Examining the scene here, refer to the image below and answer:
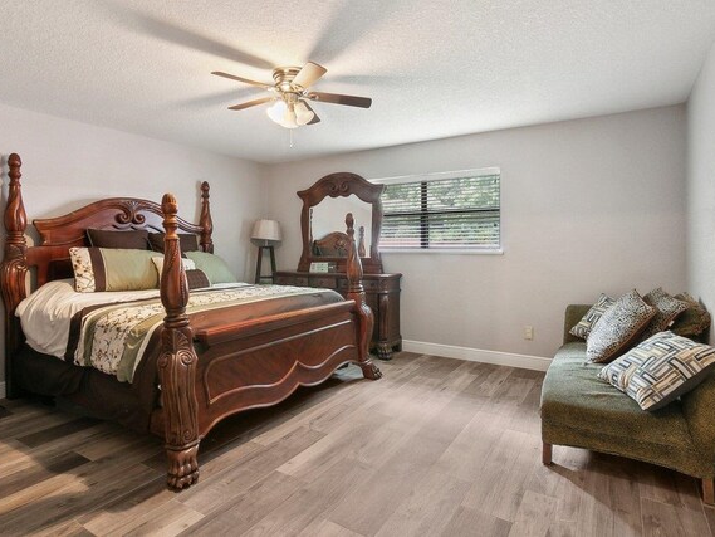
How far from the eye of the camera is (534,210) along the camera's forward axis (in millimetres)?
3719

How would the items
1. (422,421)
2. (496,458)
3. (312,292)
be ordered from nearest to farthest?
(496,458)
(422,421)
(312,292)

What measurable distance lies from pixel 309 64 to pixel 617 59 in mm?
1768

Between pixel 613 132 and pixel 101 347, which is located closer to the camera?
pixel 101 347

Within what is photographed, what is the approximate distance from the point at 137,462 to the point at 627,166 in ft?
13.0

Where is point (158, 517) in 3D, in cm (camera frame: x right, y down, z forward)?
(-83, 104, 171)

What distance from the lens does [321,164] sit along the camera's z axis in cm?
493

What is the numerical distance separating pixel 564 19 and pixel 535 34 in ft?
0.50

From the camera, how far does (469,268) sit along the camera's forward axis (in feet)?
13.3

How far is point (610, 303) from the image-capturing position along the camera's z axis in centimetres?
305

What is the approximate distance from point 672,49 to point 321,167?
3422 mm

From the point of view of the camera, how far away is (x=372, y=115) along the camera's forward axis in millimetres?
3353

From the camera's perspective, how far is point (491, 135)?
12.7 ft

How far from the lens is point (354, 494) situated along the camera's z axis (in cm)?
189

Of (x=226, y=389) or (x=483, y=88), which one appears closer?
(x=226, y=389)

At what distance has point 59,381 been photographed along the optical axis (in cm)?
267

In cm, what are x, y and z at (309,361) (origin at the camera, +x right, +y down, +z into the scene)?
(-34, 67, 294)

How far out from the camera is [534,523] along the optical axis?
1.69 m

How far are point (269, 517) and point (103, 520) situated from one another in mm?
683

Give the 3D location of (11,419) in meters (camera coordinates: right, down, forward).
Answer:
(-2.30, 1.00, 2.69)

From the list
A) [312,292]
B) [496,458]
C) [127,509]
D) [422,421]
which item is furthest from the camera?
[312,292]

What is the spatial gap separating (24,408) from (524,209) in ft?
14.0

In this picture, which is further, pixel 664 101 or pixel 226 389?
pixel 664 101
